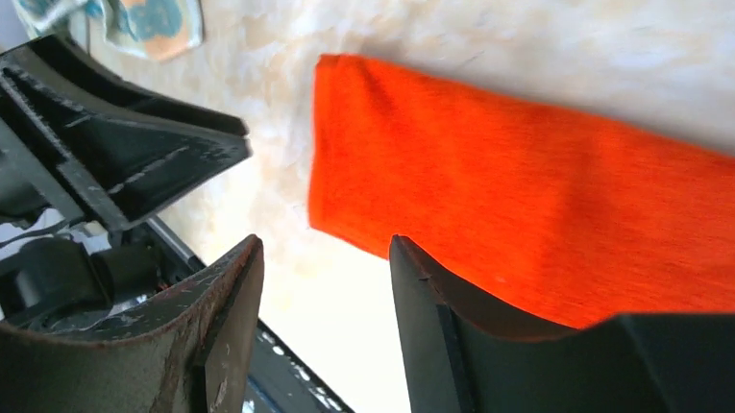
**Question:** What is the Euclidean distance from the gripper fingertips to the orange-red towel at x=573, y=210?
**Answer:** 0.134m

